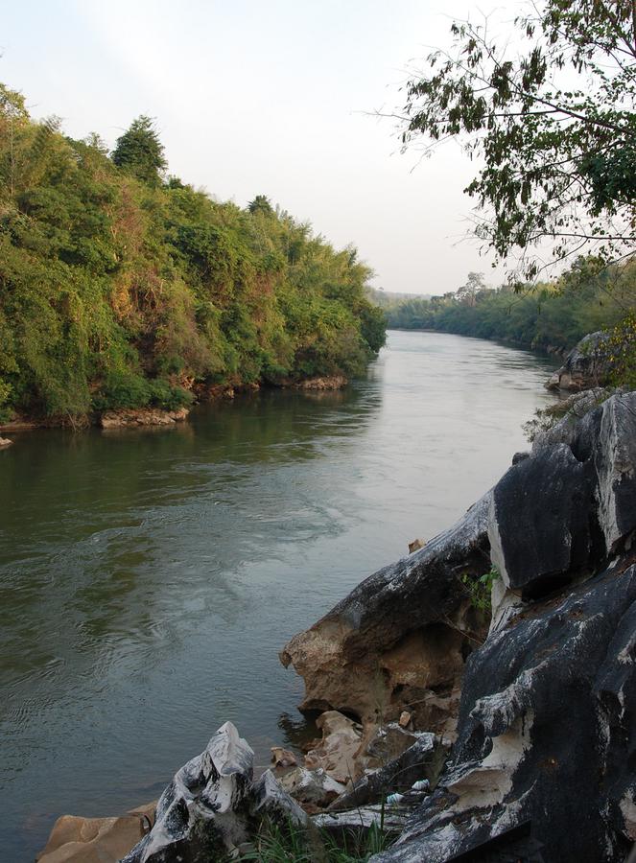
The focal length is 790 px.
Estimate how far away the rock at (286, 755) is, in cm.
741.4
